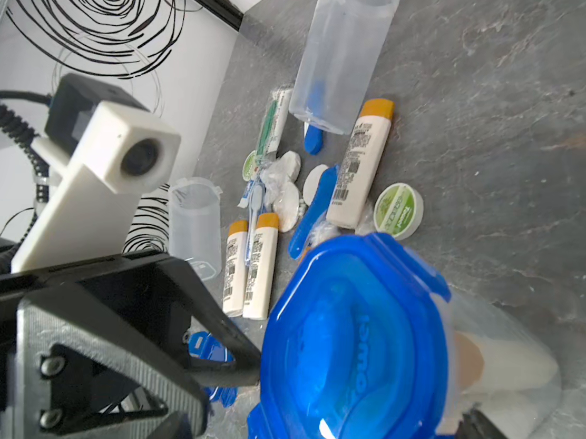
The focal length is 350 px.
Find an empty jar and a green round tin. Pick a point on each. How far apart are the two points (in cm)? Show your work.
Empty jar: pixel (342, 44), depth: about 35.7 cm
Green round tin: pixel (399, 210), depth: about 29.9 cm
Offset across the image: about 16.5 cm
Depth offset = 35.7 - 29.9 = 5.8 cm
Straight-line distance = sqrt(offset across the image^2 + depth offset^2) = sqrt(16.5^2 + 5.8^2) = 17.5 cm
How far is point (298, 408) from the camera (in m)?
0.131
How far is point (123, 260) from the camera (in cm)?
18.8
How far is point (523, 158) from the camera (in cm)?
24.4
